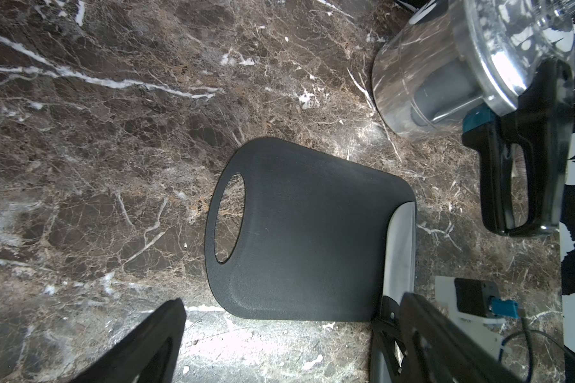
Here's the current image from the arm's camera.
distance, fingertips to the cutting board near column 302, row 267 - 19 cm.
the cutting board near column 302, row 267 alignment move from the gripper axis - Right 2 cm, down 13 cm.
